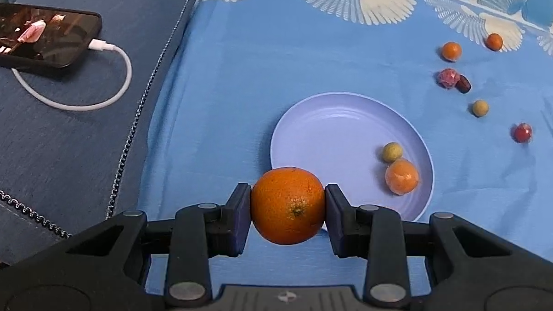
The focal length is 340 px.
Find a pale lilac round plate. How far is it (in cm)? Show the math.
Position in the image: (331, 134)
Opposite edges: (283, 115), (433, 185)
Size in the image = sqrt((433 - 283)^2 + (185 - 115)^2) = 166 px
Actual size: about 19.9 cm
Depth = focal length * actual size / size in the image = 340 * 19.9 / 166 = 40.8 cm
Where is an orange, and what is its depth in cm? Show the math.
Position in the image: (288, 196)
Opposite edges: (287, 167), (287, 244)
Size in the image = 244 - 167 = 77 px
Actual size: about 3.3 cm
Depth = focal length * actual size / size in the image = 340 * 3.3 / 77 = 14.6 cm
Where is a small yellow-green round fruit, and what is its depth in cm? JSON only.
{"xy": [392, 151], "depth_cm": 39.4}
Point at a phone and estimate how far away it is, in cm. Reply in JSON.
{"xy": [36, 39], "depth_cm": 23.2}
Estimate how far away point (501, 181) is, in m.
0.406
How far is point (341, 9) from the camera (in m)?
0.612
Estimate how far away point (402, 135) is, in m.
0.425
